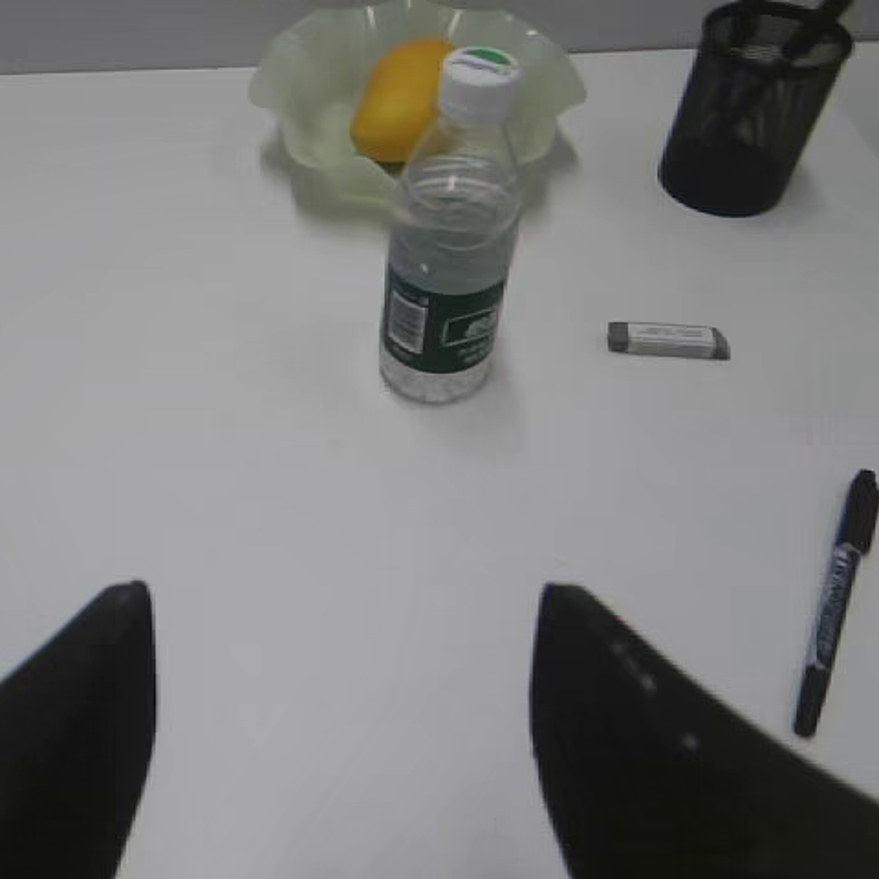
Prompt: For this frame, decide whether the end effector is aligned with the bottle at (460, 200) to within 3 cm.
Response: Nope.

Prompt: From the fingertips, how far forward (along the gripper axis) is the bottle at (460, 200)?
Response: About 283 mm.

